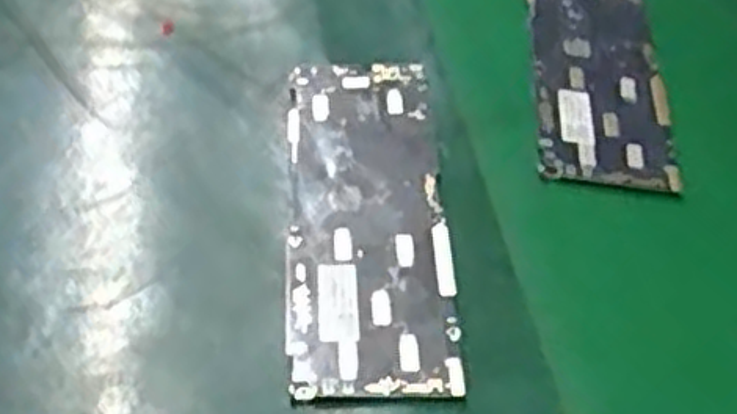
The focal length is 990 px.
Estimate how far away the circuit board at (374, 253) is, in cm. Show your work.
Edge pixels: (370, 64), (378, 398)
Actual size: about 9.8 cm
Apparent size = sqrt((378 - 370)^2 + (398 - 64)^2) = 334 px
Depth = focal length * actual size / apparent size = 990 * 9.8 / 334 = 29.0 cm
